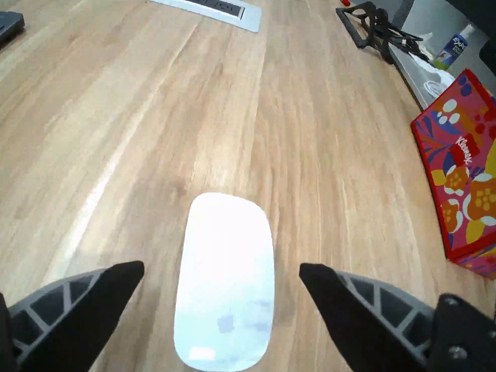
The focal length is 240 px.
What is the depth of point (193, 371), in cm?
12.7
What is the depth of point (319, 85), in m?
0.314
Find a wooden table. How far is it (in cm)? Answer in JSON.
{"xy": [147, 130], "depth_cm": 20.1}
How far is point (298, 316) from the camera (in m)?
0.158
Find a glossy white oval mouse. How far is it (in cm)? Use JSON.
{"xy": [225, 284], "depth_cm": 15.5}
